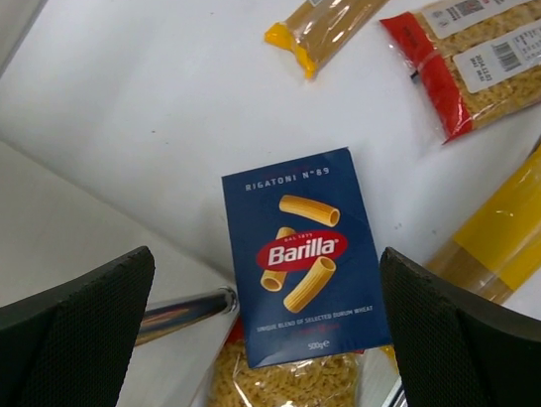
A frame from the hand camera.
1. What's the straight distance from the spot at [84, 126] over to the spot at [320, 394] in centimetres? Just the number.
46.8
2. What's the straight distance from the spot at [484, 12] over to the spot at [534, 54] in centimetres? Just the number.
7.2
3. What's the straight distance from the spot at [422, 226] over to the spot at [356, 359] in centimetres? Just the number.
16.6
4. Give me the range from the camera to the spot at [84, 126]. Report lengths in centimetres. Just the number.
55.7
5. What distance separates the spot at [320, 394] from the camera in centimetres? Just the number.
40.3
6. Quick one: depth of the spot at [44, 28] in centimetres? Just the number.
59.9
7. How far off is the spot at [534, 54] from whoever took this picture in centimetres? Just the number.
38.5
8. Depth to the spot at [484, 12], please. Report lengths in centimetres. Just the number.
41.4
